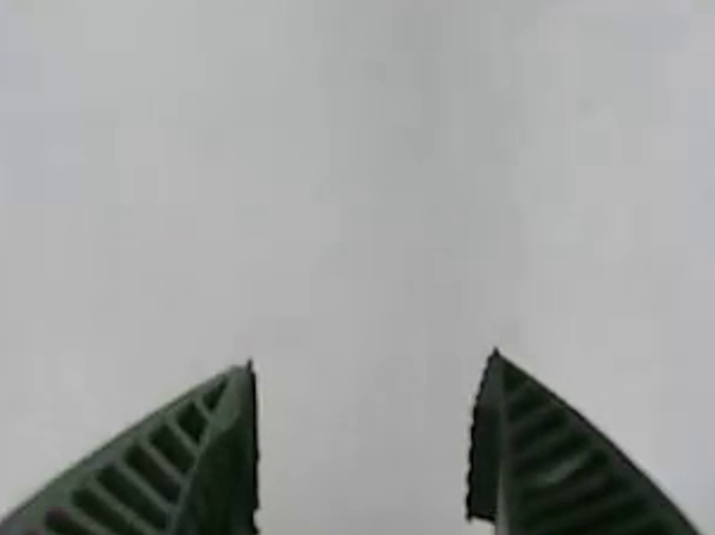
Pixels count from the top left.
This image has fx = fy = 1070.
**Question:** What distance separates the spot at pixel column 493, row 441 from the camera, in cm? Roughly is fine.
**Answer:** About 12 cm.

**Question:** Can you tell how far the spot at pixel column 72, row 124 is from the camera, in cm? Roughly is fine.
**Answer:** About 25 cm.

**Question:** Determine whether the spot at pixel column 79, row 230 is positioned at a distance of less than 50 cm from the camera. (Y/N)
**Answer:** Y.

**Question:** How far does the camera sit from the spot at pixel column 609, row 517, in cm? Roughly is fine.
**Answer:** About 10 cm.

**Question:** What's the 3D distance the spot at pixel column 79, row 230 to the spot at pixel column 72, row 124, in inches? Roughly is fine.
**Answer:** About 1 in.

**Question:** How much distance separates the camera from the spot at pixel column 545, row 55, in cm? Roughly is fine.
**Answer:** About 26 cm.

